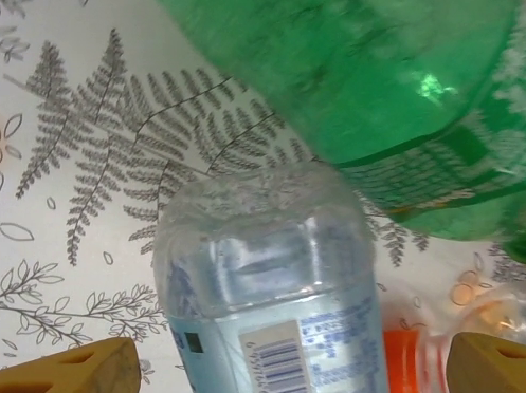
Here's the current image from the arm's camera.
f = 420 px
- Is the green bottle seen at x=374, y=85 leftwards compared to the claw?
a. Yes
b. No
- b
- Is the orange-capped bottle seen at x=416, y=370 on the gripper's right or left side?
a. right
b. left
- a
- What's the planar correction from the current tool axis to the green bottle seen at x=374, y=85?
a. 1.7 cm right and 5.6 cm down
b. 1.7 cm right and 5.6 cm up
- b
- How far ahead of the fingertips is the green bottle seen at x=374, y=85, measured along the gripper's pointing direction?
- 2.1 cm
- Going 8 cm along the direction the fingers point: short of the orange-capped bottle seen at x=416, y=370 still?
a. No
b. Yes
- a
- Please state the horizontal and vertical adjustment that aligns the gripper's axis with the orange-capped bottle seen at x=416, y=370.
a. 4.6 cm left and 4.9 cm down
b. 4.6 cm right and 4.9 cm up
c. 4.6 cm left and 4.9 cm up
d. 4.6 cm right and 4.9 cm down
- d
